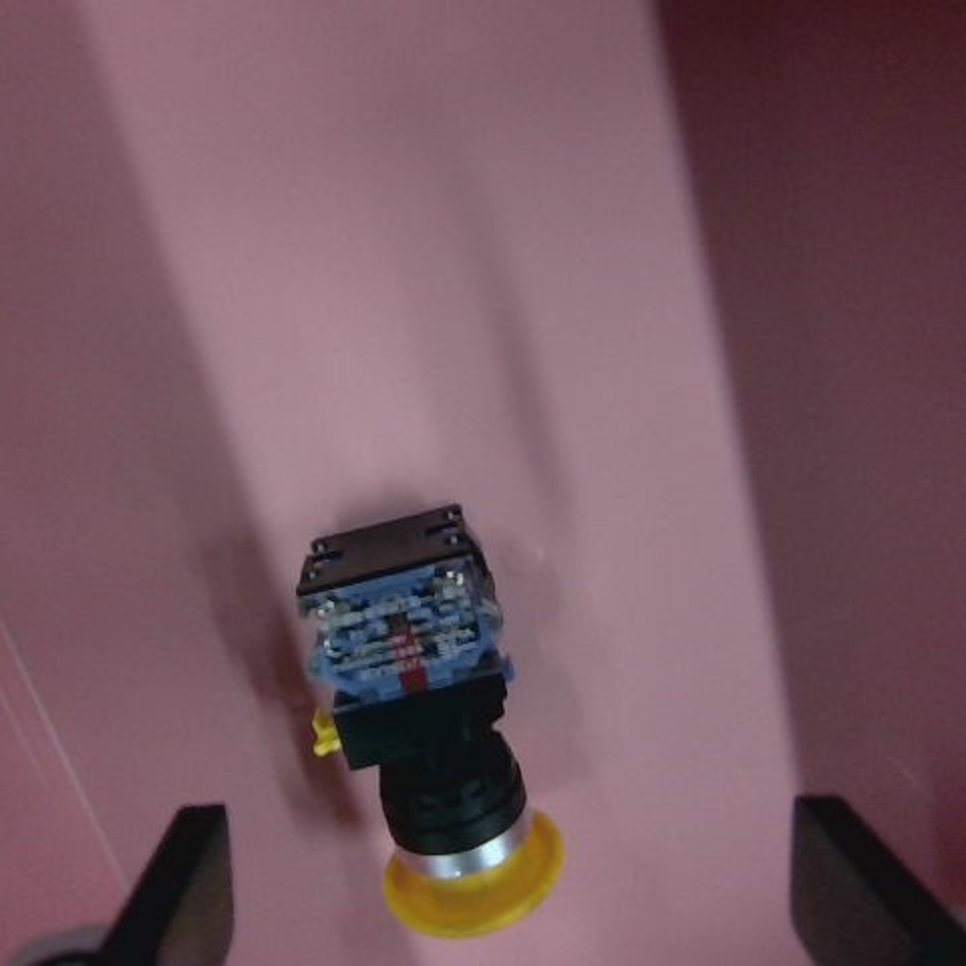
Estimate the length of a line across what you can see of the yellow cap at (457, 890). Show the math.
Actual size ≈ 3.6 cm
Endpoints: (391, 911), (562, 858)
Size in pixels = sqrt((562 - 391)^2 + (911 - 858)^2) = 179 px
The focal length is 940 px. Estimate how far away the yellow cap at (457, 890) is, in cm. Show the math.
Distance = focal length * actual size / size in pixels = 940 * 3.6 / 179 = 18.9 cm
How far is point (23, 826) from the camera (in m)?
0.186
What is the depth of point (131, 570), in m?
0.189
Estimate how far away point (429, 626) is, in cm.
16.7
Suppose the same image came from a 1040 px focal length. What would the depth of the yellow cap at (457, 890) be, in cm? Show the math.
Distance = focal length * actual size / size in pixels = 1040 * 3.6 / 179 = 20.9 cm
